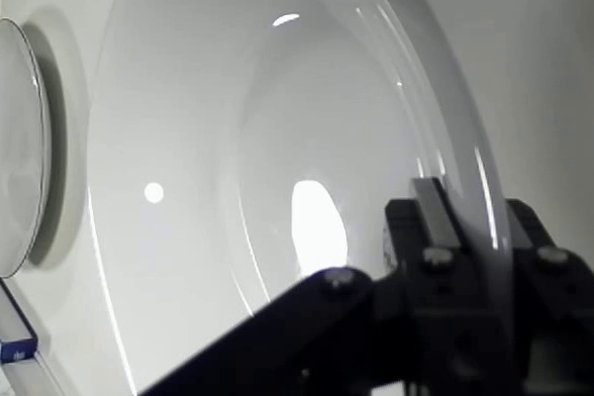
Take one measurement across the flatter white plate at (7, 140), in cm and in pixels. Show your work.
Real span ≈ 22.6 cm
Edge pixels: (8, 20), (8, 276)
Span in pixels = 276 - 20 = 256 px
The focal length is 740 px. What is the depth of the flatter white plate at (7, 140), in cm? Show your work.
Distance = focal length × real span / span in pixels = 740 × 22.6 / 256 = 65.3 cm
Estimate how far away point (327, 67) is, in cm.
22.4
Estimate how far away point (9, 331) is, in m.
0.660
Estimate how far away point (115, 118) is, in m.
0.283
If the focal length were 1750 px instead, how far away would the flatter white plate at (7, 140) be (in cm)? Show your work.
Distance = focal length × real span / span in pixels = 1750 × 22.6 / 256 = 154.5 cm
